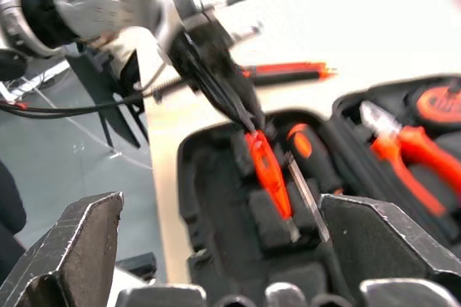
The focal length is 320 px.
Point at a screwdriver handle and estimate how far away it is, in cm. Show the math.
Location: (308, 149)
Endpoints: (300, 168), (328, 153)
Apparent span = sqrt((328 - 300)^2 + (168 - 153)^2) = 32 px
Physical span: about 2.6 cm
Depth = focal length * physical span / apparent span = 320 * 2.6 / 32 = 26.0 cm
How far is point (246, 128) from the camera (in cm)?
27.7
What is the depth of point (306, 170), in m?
0.268
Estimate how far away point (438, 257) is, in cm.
6.0
